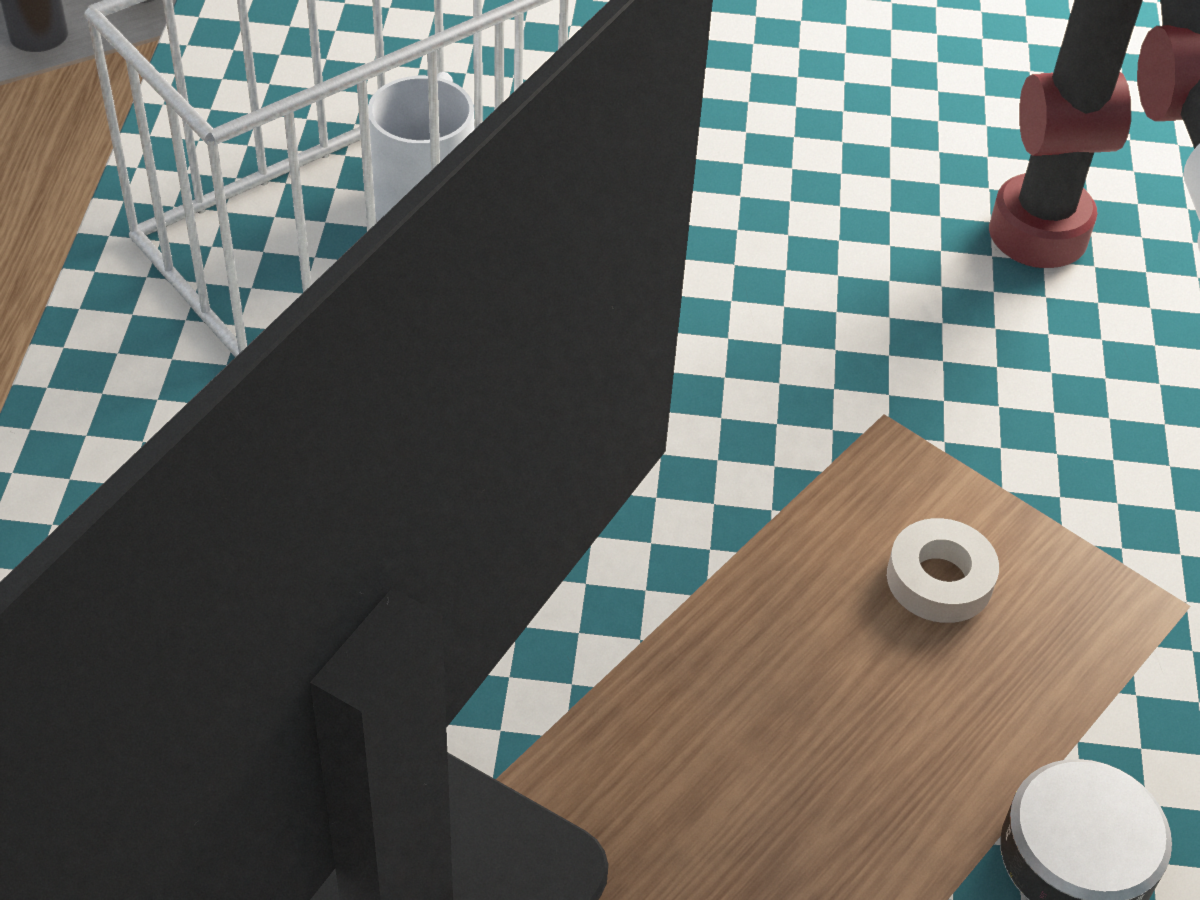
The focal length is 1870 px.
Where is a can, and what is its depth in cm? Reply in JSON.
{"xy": [1084, 835], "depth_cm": 98.3}
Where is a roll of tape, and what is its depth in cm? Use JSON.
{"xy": [936, 592], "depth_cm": 110.3}
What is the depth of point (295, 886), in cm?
82.1
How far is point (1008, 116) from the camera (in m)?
1.426
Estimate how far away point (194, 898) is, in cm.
73.2
